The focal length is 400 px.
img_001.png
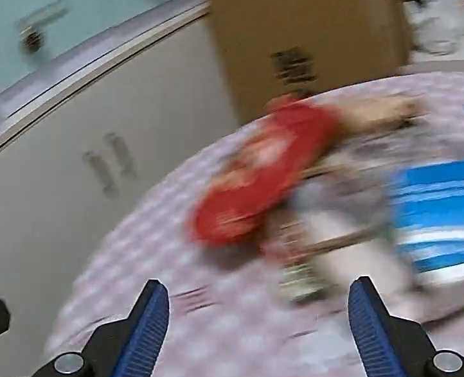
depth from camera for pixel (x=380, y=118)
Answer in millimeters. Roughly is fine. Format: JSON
{"answer_mm": 238}

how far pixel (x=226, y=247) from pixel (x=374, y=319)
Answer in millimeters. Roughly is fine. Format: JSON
{"answer_mm": 199}

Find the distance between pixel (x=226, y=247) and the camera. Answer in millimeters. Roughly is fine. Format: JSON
{"answer_mm": 287}

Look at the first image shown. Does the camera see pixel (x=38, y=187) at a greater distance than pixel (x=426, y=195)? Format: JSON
{"answer": true}

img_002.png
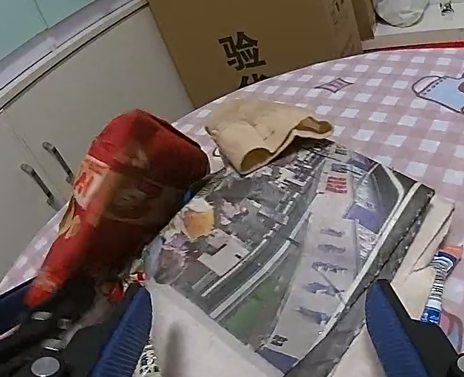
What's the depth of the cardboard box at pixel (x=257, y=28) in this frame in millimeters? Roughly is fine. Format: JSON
{"answer_mm": 898}

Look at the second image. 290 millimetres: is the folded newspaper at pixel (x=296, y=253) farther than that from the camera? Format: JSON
{"answer": false}

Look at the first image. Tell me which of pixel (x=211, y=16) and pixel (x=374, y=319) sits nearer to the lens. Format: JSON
{"answer": "pixel (x=374, y=319)"}

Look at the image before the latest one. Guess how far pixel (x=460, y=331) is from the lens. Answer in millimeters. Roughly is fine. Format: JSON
{"answer_mm": 168}

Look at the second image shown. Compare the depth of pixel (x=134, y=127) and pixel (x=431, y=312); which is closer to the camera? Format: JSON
{"answer": "pixel (x=431, y=312)"}

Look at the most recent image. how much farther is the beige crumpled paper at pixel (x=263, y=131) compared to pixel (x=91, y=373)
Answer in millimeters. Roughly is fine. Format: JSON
{"answer_mm": 107}

